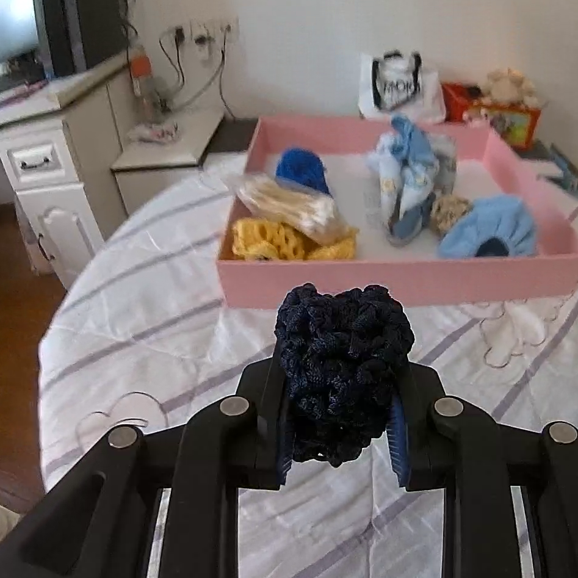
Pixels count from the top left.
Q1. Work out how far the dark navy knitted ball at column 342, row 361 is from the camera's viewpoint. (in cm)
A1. 9.0 centimetres, roughly.

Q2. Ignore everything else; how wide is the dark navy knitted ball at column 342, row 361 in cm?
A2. Approximately 2.7 centimetres.

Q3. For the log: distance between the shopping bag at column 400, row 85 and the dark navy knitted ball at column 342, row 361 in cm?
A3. ~128.7 centimetres

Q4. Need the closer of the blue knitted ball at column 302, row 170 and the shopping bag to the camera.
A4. Pretty sure it's the blue knitted ball.

